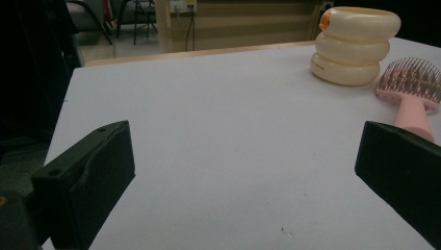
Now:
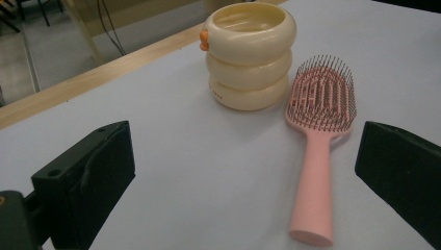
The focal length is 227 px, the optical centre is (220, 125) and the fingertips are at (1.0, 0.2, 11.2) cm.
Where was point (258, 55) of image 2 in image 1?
[367, 32]
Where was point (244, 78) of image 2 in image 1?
[349, 52]
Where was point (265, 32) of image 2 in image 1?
[376, 17]
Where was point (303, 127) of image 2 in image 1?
[397, 93]
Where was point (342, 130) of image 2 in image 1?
[434, 101]
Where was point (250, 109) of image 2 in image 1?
[345, 83]
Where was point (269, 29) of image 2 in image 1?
[380, 16]
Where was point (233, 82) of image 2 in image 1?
[339, 54]
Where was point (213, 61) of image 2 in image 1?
[324, 38]
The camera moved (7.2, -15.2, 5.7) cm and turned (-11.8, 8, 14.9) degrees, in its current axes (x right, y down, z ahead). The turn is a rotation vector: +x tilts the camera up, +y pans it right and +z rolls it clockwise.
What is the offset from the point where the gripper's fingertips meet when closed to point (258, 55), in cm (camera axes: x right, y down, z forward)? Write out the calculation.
Same point in image 1: (367, 32)
Lens distortion: small
With the camera's turn undone = (367, 32) rotated by (11.8, -8, -14.9) degrees = (306, -53)
Disparity in y = -53 - 55 = -108 px
Pixels from centre = -53 - 125 = -178 px
Depth = (focal length * move down - pixels from centre * move ahead) / disparity = (227 * (-15.2) - (-178) * 5.7) / (-108) = (-3450.4 - (-1014.6)) / (-108) = -2435.8 / (-108) = 22.6 cm
Right of the camera = (x - centre x) * depth / focal length = (258 - 220) * 22.6 / 227 = 3.8 cm
Down from the camera = (y - centre y) * depth / focal length = (55 - 125) * 22.6 / 227 = -7.0 cm
Offset = (right, down, depth) - fingertips = (3.8, -7.0, 22.6) - (1.0, 0.2, 11.2) = (2.8, -7.2, 11.4) cm
Between the fingers? no
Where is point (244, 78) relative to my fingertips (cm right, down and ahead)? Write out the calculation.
Same point in image 1: (349, 52)
Lens distortion: small
With the camera's turn undone = (349, 52) rotated by (11.8, -8, -14.9) degrees = (292, -26)
Disparity in y = -26 - 78 = -104 px
Pixels from centre = -26 - 125 = -151 px
Depth = (focal length * move down - pixels from centre * move ahead) / disparity = (227 * (-15.2) - (-151) * 5.7) / (-104) = (-3450.4 - (-860.7)) / (-104) = -2589.7 / (-104) = 24.9 cm
Right of the camera = (x - centre x) * depth / focal length = (244 - 220) * 24.9 / 227 = 2.6 cm
Down from the camera = (y - centre y) * depth / focal length = (78 - 125) * 24.9 / 227 = -5.2 cm
Offset = (right, down, depth) - fingertips = (2.6, -5.2, 24.9) - (1.0, 0.2, 11.2) = (1.6, -5.4, 13.7) cm
Between the fingers? no
